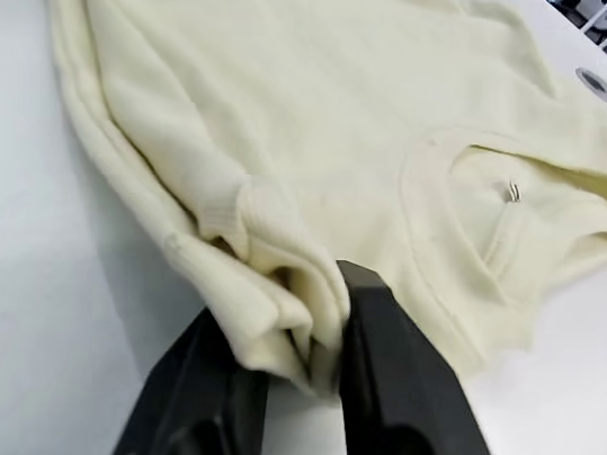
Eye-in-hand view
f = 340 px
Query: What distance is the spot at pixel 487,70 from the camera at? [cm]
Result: Somewhere near 24.3 cm.
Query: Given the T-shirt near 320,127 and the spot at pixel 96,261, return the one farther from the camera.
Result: The more distant is the T-shirt near 320,127.
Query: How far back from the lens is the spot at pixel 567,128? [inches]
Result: The spot at pixel 567,128 sits about 8.9 in away.
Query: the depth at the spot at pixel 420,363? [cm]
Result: 5.8 cm, roughly.
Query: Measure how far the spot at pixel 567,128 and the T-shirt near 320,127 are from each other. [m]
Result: I get 0.186 m.
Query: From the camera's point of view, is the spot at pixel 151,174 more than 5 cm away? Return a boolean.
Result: True
